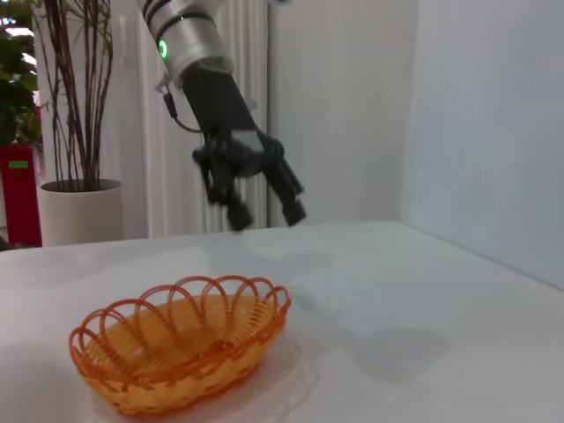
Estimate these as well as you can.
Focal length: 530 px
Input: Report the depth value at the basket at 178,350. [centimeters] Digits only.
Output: 41.0
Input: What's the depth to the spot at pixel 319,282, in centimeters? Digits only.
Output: 57.0
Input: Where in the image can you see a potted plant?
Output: 74,133
